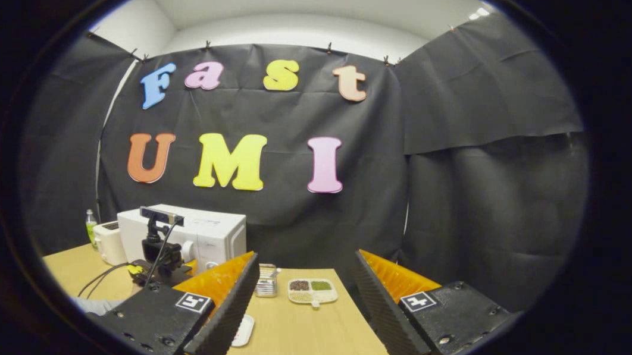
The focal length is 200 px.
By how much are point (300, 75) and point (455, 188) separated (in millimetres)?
955

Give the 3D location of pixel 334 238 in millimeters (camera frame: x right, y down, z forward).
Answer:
(88, 318, 837)

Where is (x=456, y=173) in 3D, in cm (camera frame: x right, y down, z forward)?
(54.2, -2.0, 59.1)

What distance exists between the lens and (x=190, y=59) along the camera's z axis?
740mm

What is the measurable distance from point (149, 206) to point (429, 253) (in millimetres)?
1326

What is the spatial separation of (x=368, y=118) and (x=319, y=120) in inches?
9.45

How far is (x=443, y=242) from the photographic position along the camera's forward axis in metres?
0.60

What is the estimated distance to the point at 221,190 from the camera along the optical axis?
0.80m

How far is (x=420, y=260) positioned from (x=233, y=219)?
80.8 cm

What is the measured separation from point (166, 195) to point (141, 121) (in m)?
0.50

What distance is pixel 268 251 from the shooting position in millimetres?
793

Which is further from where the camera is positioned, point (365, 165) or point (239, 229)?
point (365, 165)

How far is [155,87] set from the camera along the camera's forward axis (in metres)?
0.67

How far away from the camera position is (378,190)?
0.86 m

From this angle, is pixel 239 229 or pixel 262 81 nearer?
pixel 239 229

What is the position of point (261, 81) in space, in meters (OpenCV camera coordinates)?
(-0.275, -0.577, 0.864)

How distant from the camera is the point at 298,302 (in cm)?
45.7

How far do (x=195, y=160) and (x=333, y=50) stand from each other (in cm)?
106.9

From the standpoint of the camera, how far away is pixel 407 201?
860 millimetres

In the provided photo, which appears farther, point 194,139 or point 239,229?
point 194,139

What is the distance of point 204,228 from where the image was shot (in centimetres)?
46.3
